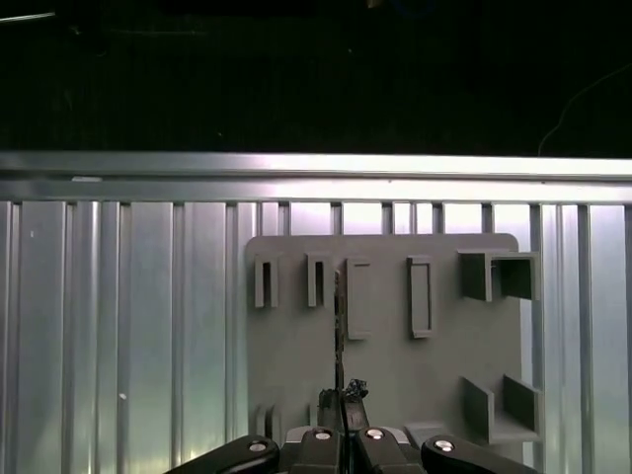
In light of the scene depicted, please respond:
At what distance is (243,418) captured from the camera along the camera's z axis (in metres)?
0.29

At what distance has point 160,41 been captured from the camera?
1.06m

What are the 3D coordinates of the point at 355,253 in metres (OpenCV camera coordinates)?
(0.030, 0.008, 0.293)

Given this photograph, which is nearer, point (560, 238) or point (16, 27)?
point (560, 238)

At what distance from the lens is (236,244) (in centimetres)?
29.5

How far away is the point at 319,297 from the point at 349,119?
848 millimetres

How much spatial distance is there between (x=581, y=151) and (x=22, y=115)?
151.8cm

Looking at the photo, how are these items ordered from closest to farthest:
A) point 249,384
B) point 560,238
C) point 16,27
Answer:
point 249,384
point 560,238
point 16,27

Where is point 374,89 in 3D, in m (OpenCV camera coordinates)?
(0.164, -0.417, 1.064)

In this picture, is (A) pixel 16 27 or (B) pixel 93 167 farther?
(A) pixel 16 27

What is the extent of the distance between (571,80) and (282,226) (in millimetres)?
1209

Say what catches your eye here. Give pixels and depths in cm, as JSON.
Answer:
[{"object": "grey moulded fixture tray", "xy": [395, 379], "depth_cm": 29.2}]

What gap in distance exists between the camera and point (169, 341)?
29.0 centimetres

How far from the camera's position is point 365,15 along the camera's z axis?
3.601 ft

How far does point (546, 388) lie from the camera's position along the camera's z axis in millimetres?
305

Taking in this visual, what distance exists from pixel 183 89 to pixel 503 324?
3.318 ft

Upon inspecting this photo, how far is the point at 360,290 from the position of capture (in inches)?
11.15

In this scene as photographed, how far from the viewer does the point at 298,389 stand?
289 millimetres
